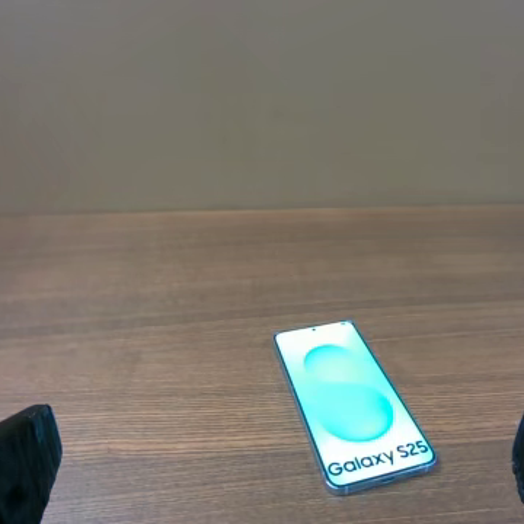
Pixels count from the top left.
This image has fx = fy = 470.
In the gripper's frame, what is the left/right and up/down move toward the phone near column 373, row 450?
48 mm to the right; 155 mm down
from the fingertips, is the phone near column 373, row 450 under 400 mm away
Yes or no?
yes
